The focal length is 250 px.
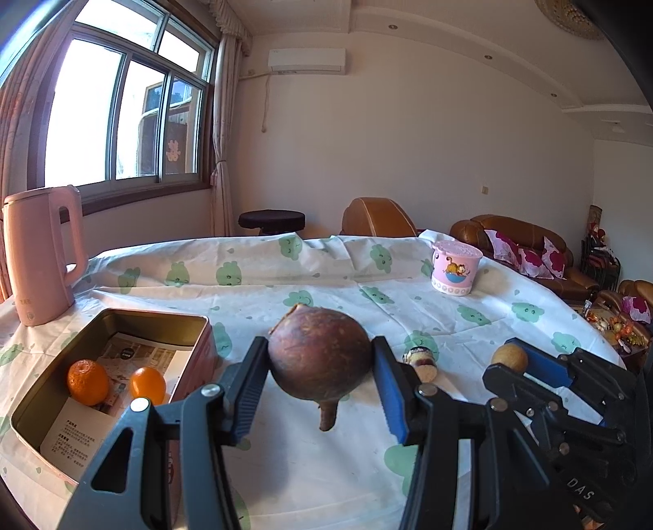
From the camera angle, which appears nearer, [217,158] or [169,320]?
[169,320]

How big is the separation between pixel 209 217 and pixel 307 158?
44.59 inches

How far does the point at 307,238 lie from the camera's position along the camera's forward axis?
8.480 feet

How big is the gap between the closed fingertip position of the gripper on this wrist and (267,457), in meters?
0.101

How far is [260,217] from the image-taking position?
6.752ft

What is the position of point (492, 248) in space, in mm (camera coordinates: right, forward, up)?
(1640, 1939, 286)

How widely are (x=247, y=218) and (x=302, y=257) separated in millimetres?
1738

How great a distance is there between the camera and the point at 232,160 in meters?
2.238

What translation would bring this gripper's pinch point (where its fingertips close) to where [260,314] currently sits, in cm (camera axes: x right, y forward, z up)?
(-7.8, 19.7, -1.3)

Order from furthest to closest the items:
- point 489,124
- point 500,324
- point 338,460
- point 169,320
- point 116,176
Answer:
point 489,124
point 116,176
point 500,324
point 169,320
point 338,460

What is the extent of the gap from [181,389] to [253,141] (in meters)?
2.631

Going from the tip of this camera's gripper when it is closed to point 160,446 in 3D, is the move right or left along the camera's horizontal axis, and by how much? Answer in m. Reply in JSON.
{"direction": "left", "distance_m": 0.052}

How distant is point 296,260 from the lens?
438 millimetres

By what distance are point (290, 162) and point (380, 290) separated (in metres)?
2.272

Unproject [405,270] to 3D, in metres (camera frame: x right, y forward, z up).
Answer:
(0.172, 0.483, 0.017)

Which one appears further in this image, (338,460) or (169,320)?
(169,320)

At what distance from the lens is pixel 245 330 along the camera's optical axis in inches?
11.30

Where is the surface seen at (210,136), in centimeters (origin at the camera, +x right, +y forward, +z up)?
(-102.3, 191.3, 134.1)

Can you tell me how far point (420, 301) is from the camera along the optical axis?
1.273 ft

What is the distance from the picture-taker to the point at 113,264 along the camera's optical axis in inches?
13.43

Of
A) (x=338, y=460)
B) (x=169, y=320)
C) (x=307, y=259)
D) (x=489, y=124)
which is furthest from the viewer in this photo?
(x=489, y=124)

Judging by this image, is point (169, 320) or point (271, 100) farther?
point (271, 100)

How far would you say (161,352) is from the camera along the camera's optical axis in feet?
0.746

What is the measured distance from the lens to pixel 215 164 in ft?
6.716

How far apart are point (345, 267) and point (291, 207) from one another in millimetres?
2175

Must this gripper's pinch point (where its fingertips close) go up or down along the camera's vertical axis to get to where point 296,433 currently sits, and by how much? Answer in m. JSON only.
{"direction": "down", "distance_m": 0.085}

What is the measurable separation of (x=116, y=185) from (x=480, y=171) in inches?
129.00
